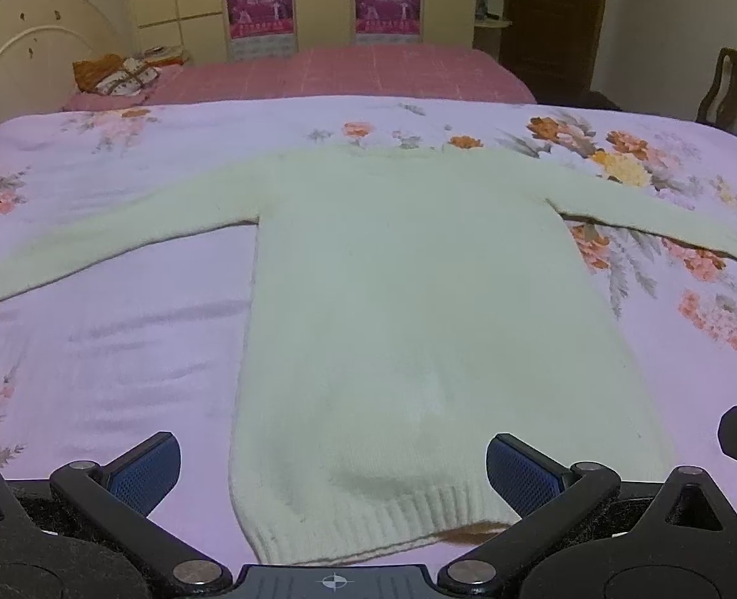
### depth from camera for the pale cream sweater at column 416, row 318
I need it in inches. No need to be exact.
17 inches.

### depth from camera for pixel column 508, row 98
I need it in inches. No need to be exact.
63 inches.

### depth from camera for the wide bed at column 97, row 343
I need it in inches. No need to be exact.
15 inches.

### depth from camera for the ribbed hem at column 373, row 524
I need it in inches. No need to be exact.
11 inches.

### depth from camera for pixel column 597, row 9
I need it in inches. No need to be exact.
108 inches.

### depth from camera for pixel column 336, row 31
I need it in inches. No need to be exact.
98 inches.

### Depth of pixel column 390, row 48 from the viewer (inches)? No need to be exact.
81 inches.

